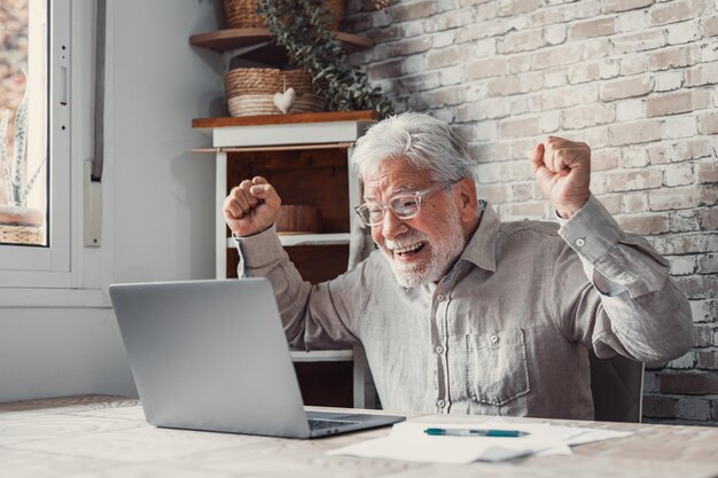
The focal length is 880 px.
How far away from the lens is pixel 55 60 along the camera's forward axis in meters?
2.79

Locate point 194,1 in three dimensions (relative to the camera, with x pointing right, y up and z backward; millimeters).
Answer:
(-610, 880, -3279)

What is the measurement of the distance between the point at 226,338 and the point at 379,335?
1048 millimetres

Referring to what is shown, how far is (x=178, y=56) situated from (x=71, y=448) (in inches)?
81.8

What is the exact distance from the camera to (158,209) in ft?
10.1

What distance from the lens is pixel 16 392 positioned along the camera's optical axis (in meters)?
2.62

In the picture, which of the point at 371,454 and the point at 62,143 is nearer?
the point at 371,454

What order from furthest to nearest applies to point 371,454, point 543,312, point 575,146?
point 543,312
point 575,146
point 371,454

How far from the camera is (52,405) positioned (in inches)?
92.6

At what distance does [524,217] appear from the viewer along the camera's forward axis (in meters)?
2.89

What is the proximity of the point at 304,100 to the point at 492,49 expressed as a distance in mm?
668

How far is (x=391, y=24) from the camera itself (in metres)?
3.24

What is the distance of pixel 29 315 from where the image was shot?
266cm

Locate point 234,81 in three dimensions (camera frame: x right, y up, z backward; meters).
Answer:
(-0.44, 0.55, -3.09)

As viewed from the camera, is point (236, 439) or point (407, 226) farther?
point (407, 226)

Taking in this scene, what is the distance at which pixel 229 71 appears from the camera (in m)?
3.13

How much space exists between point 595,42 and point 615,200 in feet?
1.66

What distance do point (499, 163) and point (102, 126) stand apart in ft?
4.30

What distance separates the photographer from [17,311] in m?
2.63

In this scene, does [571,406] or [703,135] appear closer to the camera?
[571,406]

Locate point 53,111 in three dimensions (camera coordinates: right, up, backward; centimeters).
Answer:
(-96, 40, -277)

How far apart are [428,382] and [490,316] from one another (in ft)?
0.78

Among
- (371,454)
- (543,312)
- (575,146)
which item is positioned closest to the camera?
(371,454)
